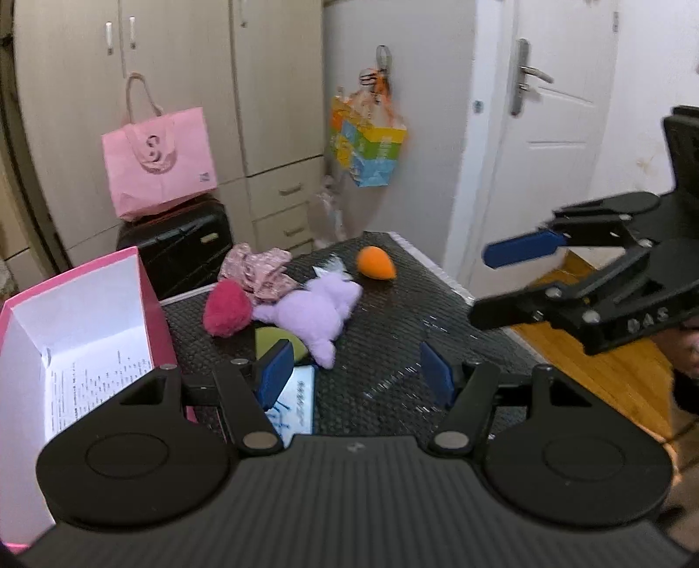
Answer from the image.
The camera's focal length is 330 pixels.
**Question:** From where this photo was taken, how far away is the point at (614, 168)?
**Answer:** Approximately 107.6 cm.

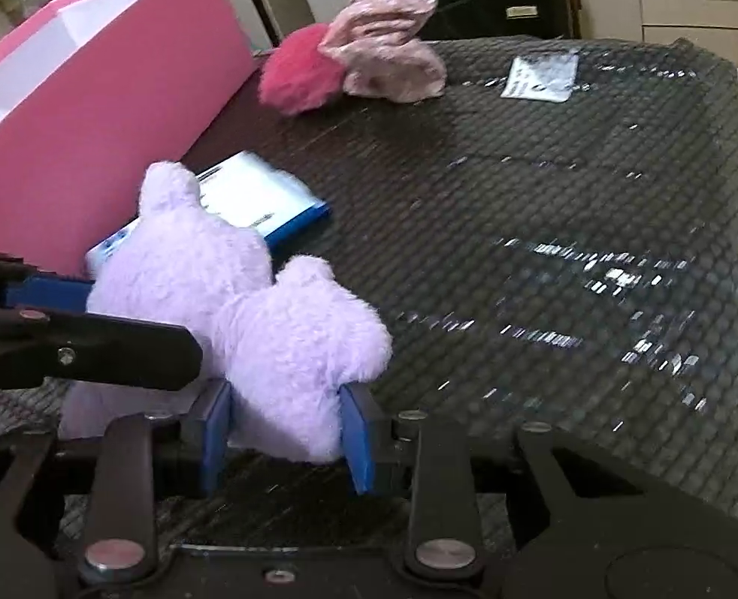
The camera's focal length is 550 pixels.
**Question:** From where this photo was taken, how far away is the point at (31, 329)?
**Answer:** Approximately 11.3 cm.

